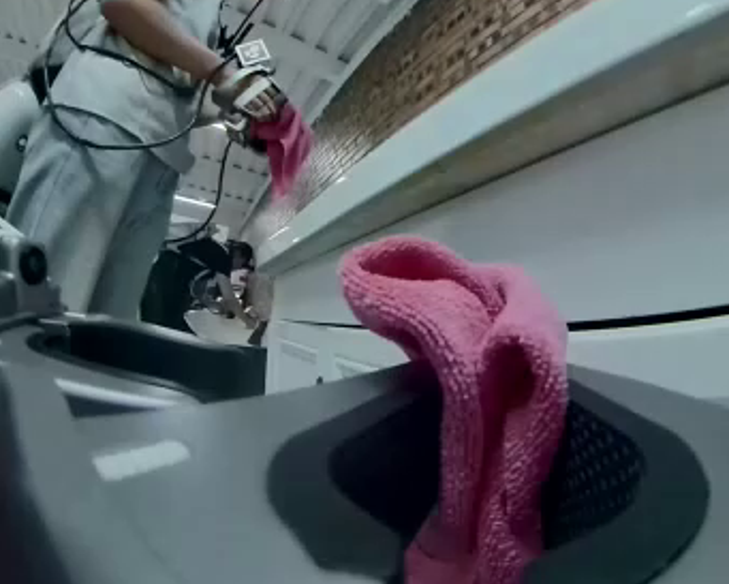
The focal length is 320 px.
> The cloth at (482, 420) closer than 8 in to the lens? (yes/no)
yes
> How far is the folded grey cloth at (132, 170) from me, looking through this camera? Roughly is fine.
not in this picture
